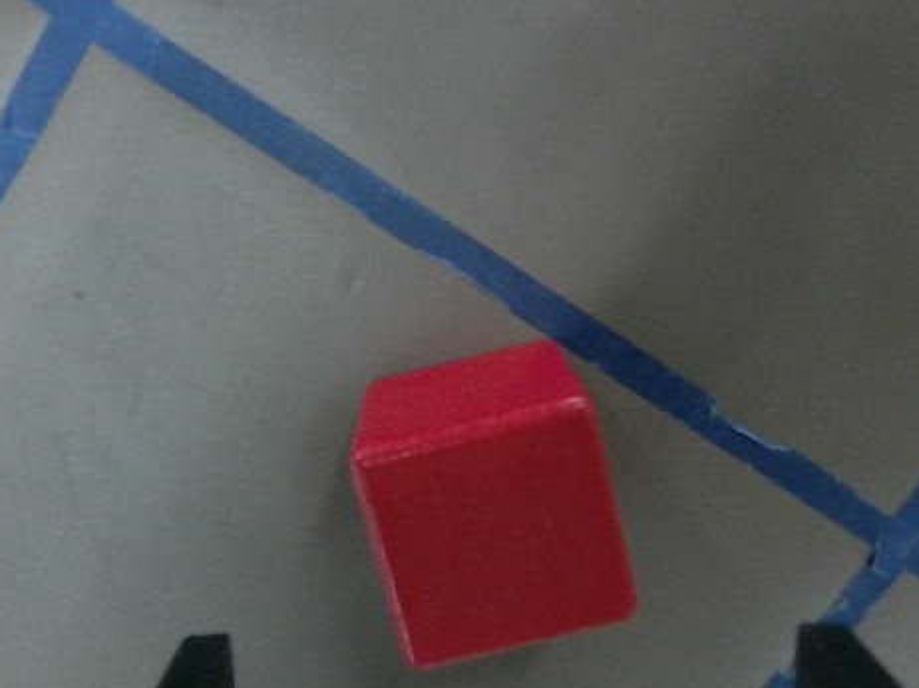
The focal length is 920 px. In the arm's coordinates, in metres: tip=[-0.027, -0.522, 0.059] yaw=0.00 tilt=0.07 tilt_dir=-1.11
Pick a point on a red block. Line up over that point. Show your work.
Red block: at (490, 504)
Spot straight below the gripper: (493, 583)
Gap right in the picture ≈ -0.001 m
Gap up in the picture ≈ 0.017 m
Picture right, in the arm's axes = (cos(yaw), sin(yaw)) = (cos(0.00), sin(0.00)) = (1.000, 0.000)
Picture up, in the arm's axes = (-sin(yaw), cos(yaw)) = (0.000, 1.000)
Move = gap right × picture right + gap up × picture up = -0.001 × (1.000, 0.000) + 0.017 × (0.000, 1.000) = (-0.001, 0.017) m
Goal = tip + move = (-0.027, -0.522) + (-0.001, 0.017) = (-0.028, -0.505) m
Length of the move = √((-0.001)² + 0.017²) = 0.017 m
Lined up already (within 0.02 m)? 0.017 < 0.02, so yes
